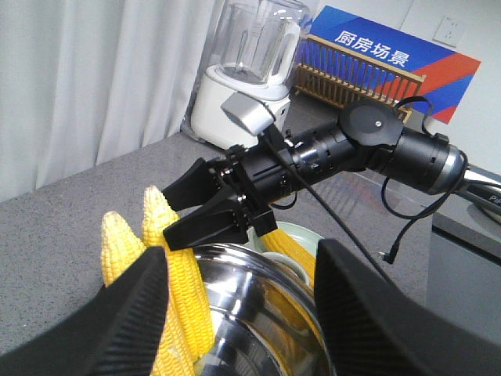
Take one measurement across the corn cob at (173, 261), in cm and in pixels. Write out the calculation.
Physical size ≈ 17.5 cm
Edges: (145, 191), (210, 349)
Size in the image = sqrt((210 - 145)^2 + (349 - 191)^2) = 171 px
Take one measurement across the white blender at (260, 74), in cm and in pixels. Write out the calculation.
Physical size ≈ 21.0 cm
Edges: (211, 60), (291, 83)
Size in the image = sqrt((291 - 211)^2 + (83 - 60)^2) = 83 px
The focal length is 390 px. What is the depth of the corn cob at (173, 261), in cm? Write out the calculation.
Depth = focal length * physical size / size in the image = 390 * 17.5 / 171 = 39.9 cm
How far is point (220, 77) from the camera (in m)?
0.875
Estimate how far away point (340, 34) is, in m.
1.435
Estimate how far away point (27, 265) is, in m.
0.508
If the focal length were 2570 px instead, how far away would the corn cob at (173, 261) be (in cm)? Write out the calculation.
Depth = focal length * physical size / size in the image = 2570 * 17.5 / 171 = 263.0 cm
